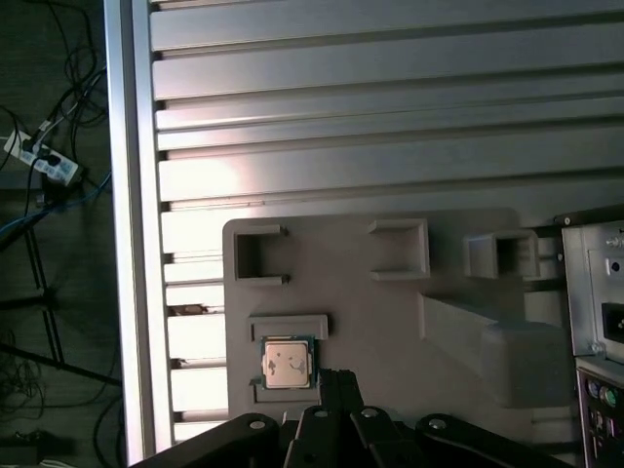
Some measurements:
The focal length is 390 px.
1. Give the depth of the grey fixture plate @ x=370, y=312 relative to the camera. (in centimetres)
about 28.1 cm
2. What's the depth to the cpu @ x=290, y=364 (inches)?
about 10.5 in
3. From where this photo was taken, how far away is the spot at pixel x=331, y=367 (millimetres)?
about 279 mm
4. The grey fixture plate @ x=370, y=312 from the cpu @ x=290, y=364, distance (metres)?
about 0.068 m
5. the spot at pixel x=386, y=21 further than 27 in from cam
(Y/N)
N
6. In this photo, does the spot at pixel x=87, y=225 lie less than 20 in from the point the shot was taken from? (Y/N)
N
